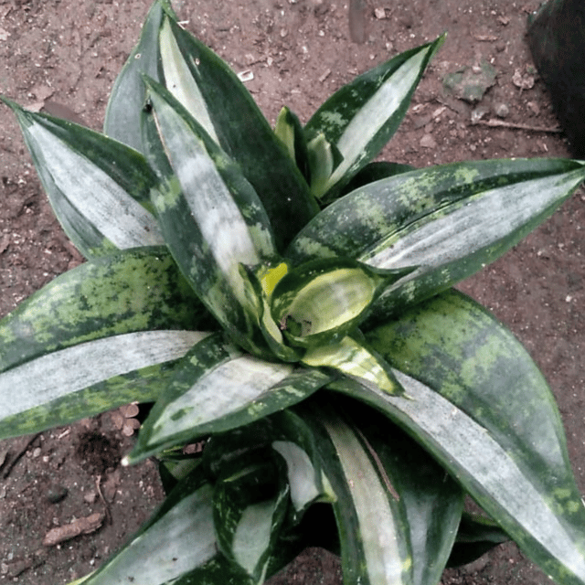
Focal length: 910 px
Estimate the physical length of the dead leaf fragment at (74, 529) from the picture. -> 37 mm
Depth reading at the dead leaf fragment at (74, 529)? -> 509 mm
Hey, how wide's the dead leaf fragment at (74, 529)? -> 8 mm
